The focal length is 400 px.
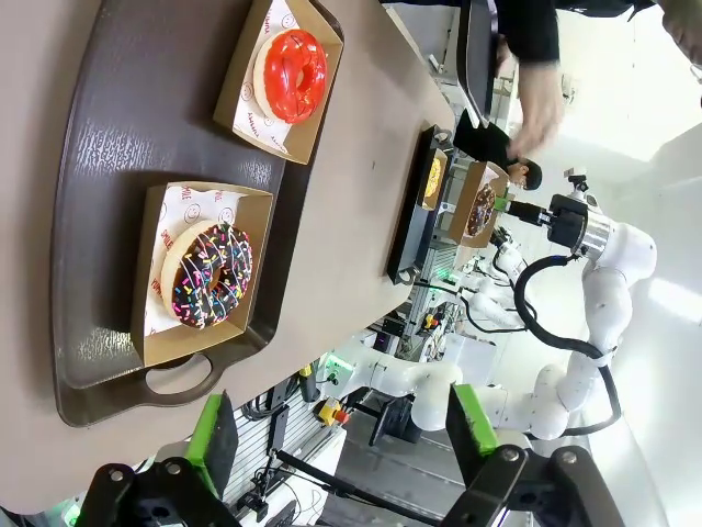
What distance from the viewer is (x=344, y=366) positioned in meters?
1.121

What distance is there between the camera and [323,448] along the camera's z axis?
121.8 cm

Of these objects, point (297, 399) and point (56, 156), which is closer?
point (56, 156)

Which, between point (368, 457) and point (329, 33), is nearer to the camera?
point (329, 33)

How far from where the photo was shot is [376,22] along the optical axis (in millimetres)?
506

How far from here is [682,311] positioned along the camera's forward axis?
2.212 m

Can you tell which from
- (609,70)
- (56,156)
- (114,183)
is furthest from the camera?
(609,70)

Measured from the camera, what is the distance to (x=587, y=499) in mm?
75

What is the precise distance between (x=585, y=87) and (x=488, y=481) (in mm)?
5245

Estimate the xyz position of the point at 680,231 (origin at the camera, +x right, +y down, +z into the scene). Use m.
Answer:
(2.801, -0.317, 2.522)

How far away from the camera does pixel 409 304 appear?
2.659m

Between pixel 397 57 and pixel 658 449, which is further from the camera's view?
pixel 658 449

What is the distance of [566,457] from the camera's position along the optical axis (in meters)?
0.092

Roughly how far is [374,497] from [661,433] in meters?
2.457

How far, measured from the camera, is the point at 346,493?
780mm

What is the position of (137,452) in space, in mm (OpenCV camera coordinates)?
(-214, 185, 329)

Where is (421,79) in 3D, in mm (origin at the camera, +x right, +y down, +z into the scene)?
(148, -393, 756)

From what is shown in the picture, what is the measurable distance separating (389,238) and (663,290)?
10.183 ft

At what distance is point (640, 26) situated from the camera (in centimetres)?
338.5

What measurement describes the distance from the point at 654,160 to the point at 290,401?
447.9 cm

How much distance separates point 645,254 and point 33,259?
0.844 metres

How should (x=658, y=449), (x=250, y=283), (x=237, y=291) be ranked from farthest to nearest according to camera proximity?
(x=658, y=449), (x=250, y=283), (x=237, y=291)

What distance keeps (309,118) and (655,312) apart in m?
3.505
